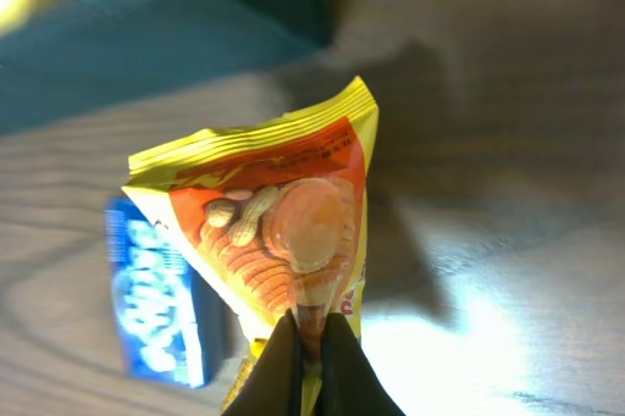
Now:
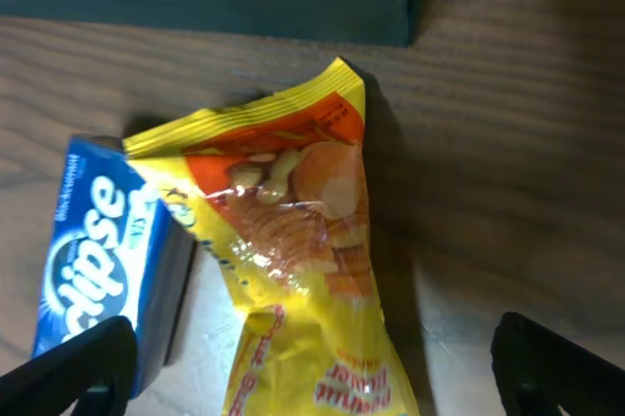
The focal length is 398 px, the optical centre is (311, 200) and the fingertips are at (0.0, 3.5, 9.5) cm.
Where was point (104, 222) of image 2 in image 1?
[144, 253]
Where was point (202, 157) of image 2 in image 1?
[183, 190]
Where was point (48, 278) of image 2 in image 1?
[117, 307]
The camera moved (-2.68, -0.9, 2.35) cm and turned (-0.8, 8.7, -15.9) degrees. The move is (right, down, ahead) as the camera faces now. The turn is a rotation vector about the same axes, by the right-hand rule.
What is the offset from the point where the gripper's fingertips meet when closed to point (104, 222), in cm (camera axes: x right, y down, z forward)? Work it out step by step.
Match in image 1: (144, 253)
Lens distortion: small
Without the rotation = (144, 253) rotated by (0.8, -8.7, 15.9) degrees = (60, 191)
Disparity in x = 60 - 104 = -44 px
Pixels from centre = 60 - 311 = -251 px
Depth = (focal length · move right - pixels from centre · move ahead) / disparity = (398 · (-2.68) - (-251) · 2.35) / (-44) = (-1066.64 - (-589.85)) / (-44) = -476.79 / (-44) = 10.8 cm
Right of the camera = (x - centre x) · depth / focal length = (104 - 311) · 10.8 / 398 = -5.6 cm
Down from the camera = (y - centre y) · depth / focal length = (222 - 200) · 10.8 / 398 = 0.6 cm
Offset = (right, down, depth) - fingertips = (-5.6, 0.6, 10.8) - (0.0, 3.5, 9.5) = (-5.6, -2.9, 1.3) cm
Between the fingers? no
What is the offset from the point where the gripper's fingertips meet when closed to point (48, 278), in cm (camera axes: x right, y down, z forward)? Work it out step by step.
Match in image 1: (117, 307)
Lens distortion: small
Without the rotation = (117, 307) rotated by (0.8, -8.7, 15.9) degrees = (13, 240)
Disparity in y = 240 - 278 = -38 px
Pixels from centre = 240 - 200 = 40 px
Depth = (focal length · move down - pixels from centre · move ahead) / disparity = (398 · (-0.9) - 40 · 2.35) / (-38) = (-358.2 - 94) / (-38) = -452.2 / (-38) = 11.9 cm
Right of the camera ≈ -8.0 cm
Down from the camera ≈ 2.4 cm
Offset = (right, down, depth) - fingertips = (-8.0, 2.4, 11.9) - (0.0, 3.5, 9.5) = (-8.0, -1.1, 2.4) cm
Between the fingers? no
